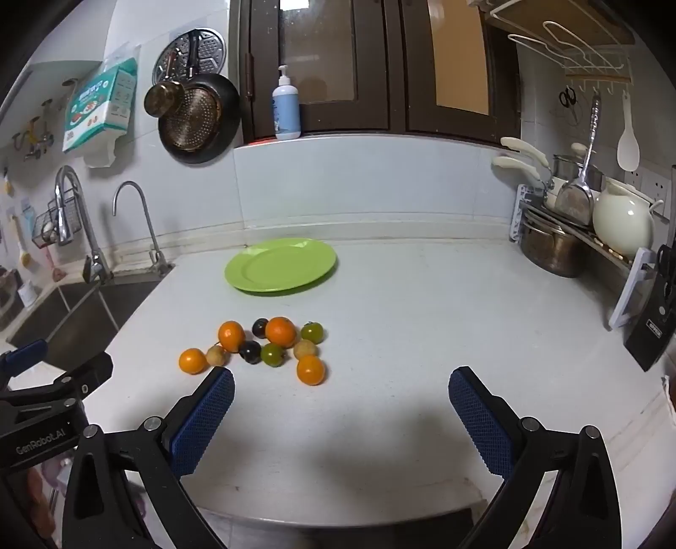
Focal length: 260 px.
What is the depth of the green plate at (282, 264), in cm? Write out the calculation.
Physical size ≈ 21.6 cm
Edges: (225, 273), (336, 256)
Size in pixels = √((336 - 225)² + (273 - 256)²) = 112 px
Distance = focal length × physical size / size in pixels = 260 × 21.6 / 112 = 50.1 cm
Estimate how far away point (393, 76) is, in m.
0.458
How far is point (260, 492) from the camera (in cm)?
16.6
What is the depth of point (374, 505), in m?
0.157
